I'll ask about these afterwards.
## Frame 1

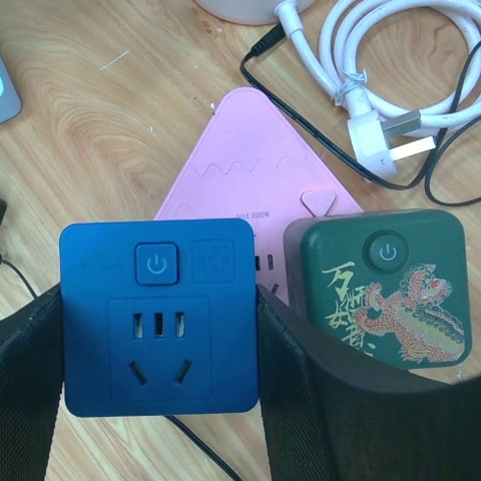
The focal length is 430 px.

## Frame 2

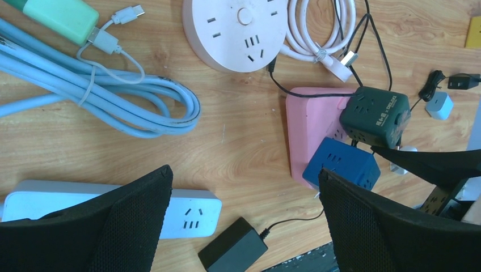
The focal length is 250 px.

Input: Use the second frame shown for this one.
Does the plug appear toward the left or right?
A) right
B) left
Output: A
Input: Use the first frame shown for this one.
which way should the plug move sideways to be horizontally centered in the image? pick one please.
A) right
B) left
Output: A
